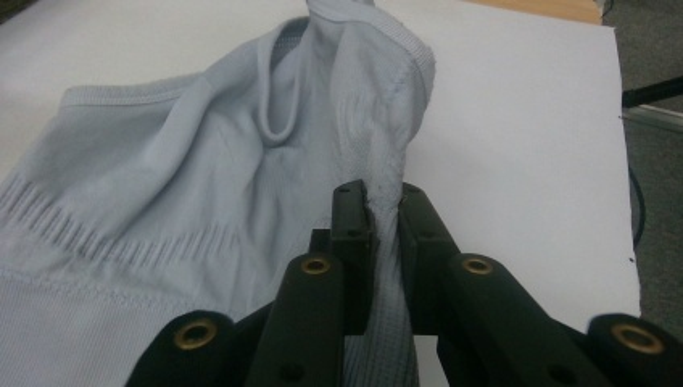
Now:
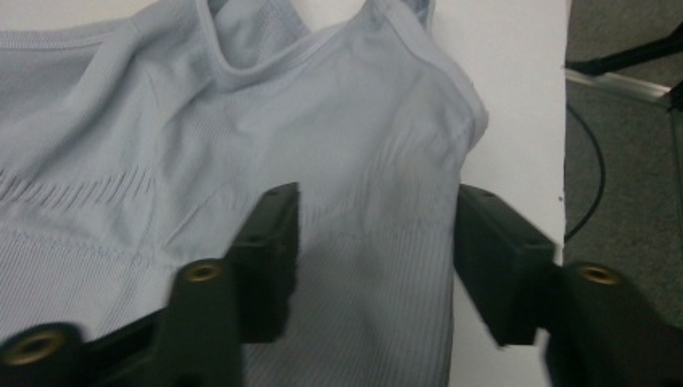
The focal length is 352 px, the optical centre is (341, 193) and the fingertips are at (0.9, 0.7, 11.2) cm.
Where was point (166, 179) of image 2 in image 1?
[248, 235]
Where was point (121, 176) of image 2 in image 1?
[202, 232]
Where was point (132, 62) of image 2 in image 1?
[206, 116]
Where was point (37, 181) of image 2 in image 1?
[122, 239]
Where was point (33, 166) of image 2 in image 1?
[120, 225]
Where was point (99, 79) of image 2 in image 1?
[178, 134]
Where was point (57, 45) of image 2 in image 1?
[136, 101]
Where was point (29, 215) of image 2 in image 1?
[122, 274]
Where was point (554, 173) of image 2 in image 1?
[621, 231]
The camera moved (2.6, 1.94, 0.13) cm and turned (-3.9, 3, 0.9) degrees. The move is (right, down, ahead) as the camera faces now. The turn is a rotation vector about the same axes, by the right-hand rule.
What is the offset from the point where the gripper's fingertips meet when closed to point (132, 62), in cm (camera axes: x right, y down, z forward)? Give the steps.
Match in image 1: (206, 116)
Lens distortion: small
Without the rotation = (206, 116) rotated by (3.9, -3, -0.9) degrees = (180, 91)
Disparity in x = 180 - 132 = 48 px
Pixels from centre = 180 - 341 = -161 px
Depth = (focal length · move right - pixels from centre · move ahead) / disparity = (352 · 2.6 - (-161) · 0.13) / 48 = (915.2 - (-20.93)) / 48 = 936.13 / 48 = 19.5 cm
Right of the camera ≈ -11.7 cm
Down from the camera ≈ -7.4 cm
Offset = (right, down, depth) - fingertips = (-11.7, -7.4, 19.5) - (0.9, 0.7, 11.2) = (-12.6, -8.1, 8.3) cm
Is that point where the fingertips would close? no
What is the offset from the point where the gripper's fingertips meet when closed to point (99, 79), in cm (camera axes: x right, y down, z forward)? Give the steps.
Match in image 1: (178, 134)
Lens distortion: small
Without the rotation = (178, 134) rotated by (3.9, -3, -0.9) degrees = (151, 110)
Disparity in x = 151 - 99 = 52 px
Pixels from centre = 151 - 341 = -190 px
Depth = (focal length · move right - pixels from centre · move ahead) / disparity = (352 · 2.6 - (-190) · 0.13) / 52 = (915.2 - (-24.7)) / 52 = 939.9 / 52 = 18.1 cm
Right of the camera ≈ -12.6 cm
Down from the camera ≈ -5.9 cm
Offset = (right, down, depth) - fingertips = (-12.6, -5.9, 18.1) - (0.9, 0.7, 11.2) = (-13.5, -6.6, 6.9) cm
Is that point where the fingertips would close? no
